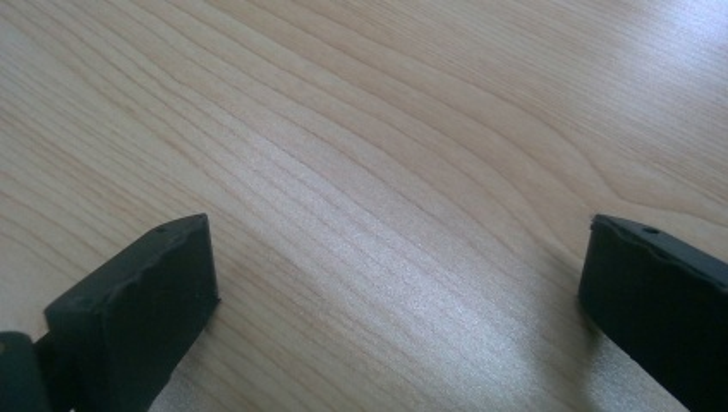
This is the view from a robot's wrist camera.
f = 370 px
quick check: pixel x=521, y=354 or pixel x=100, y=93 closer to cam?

Pixel x=521, y=354.

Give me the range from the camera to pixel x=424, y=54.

0.135 m.

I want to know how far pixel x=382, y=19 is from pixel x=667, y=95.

0.103 m.

